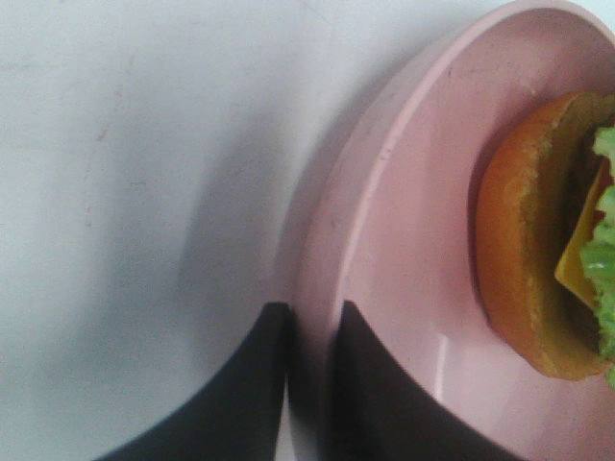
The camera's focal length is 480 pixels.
The image puts the spot at (381, 408) at a depth of 74 mm.
The image puts the spot at (316, 414) at a depth of 97 mm.
The image puts the spot at (14, 47) at a depth of 100 mm.
The image puts the spot at (133, 15) at a depth of 111 mm.
The image puts the spot at (378, 275) at a depth of 141 mm.
The image puts the spot at (523, 48) at a depth of 147 mm.
The distance between the lens and the spot at (294, 317) is 110 mm.
The distance from the spot at (378, 275) to the spot at (14, 47) is 105 mm.
